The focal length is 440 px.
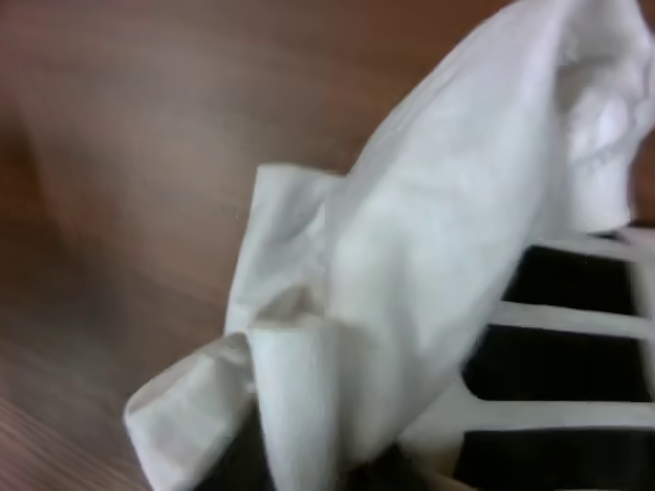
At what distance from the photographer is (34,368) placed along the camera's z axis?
0.289m

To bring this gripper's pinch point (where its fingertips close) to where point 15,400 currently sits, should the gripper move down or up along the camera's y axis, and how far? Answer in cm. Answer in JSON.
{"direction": "down", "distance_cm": 7.0}

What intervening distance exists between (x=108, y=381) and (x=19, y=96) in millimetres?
201

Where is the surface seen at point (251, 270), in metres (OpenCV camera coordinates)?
(-0.043, 0.014, 0.249)

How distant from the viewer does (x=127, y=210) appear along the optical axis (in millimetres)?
274

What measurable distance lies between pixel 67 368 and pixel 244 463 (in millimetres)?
277

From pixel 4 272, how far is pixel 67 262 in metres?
0.052

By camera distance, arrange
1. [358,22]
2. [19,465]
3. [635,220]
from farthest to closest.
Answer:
1. [19,465]
2. [358,22]
3. [635,220]

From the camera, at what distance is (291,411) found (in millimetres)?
70

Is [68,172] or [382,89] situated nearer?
[382,89]

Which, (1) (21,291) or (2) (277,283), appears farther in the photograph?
(1) (21,291)

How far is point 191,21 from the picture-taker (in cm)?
26.5

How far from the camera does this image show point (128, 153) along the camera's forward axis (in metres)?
0.274

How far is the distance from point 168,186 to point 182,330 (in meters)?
0.088

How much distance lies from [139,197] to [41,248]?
0.268 feet

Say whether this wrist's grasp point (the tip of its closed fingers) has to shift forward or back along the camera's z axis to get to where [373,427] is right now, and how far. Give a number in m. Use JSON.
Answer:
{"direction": "back", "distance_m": 0.023}

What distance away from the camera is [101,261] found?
278 millimetres

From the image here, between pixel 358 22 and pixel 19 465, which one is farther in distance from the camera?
pixel 19 465

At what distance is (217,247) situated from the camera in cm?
26.0

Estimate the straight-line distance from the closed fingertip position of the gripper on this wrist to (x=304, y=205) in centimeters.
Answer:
16.1

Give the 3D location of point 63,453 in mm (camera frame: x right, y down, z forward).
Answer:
(-172, 136, 284)

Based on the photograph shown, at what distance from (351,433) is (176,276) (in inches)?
8.55

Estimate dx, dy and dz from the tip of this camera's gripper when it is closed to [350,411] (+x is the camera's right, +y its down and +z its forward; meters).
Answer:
(0.006, -0.006, -0.018)

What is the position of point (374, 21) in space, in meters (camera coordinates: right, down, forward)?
(0.026, -0.122, 0.240)

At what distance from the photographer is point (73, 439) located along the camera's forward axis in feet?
0.925

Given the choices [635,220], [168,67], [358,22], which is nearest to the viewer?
[635,220]

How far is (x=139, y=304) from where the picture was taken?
271 millimetres
